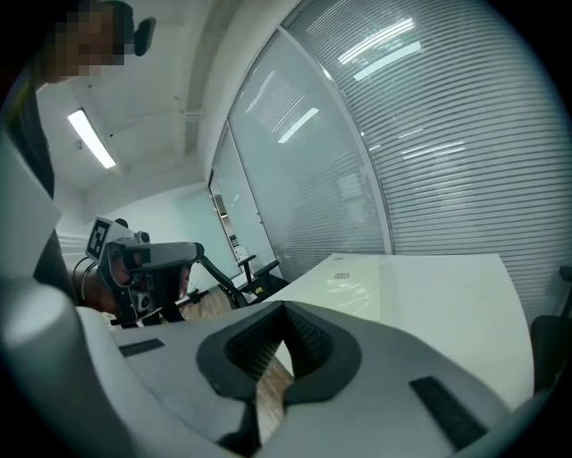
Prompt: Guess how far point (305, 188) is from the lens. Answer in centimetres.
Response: About 80.1 cm.

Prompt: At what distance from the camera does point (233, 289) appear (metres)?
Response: About 0.978 m.

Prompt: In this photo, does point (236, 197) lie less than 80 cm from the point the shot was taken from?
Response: No.

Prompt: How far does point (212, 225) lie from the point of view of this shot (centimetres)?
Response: About 284.1 cm.

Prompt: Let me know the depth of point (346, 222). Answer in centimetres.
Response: About 67.1 cm.

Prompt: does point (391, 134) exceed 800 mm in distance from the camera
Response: No.

